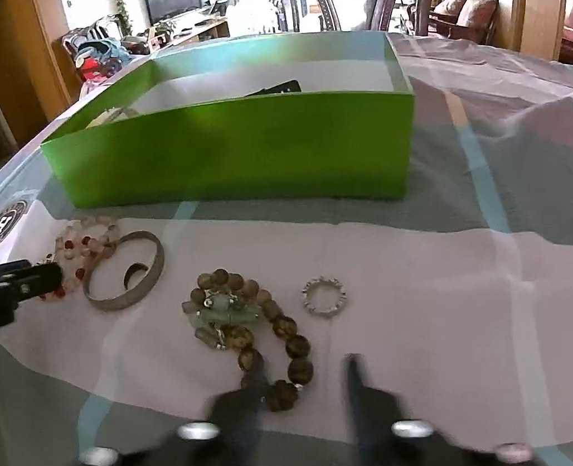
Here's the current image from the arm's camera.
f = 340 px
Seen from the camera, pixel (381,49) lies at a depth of 32.0 centimetres.
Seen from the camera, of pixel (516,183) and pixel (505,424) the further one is pixel (516,183).
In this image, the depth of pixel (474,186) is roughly 21.6 centimetres.
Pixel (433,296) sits 15.8 centimetres from the camera.
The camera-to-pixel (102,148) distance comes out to 21.8 centimetres.
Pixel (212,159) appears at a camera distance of 21.5 centimetres.
